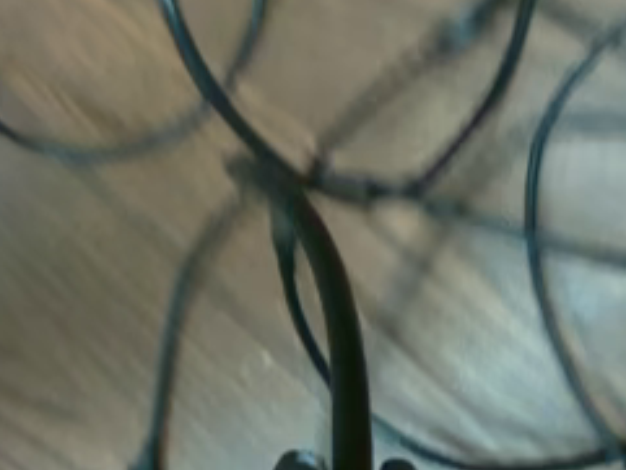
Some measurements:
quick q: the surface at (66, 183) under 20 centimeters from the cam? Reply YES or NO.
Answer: NO
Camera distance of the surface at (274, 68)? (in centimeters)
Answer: 34.8 centimeters
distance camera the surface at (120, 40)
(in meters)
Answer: 0.382 meters
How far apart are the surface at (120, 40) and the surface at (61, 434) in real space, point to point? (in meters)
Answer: 0.179 meters
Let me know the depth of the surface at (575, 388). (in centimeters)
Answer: 29.3 centimeters
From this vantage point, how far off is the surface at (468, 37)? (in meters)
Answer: 0.312 meters
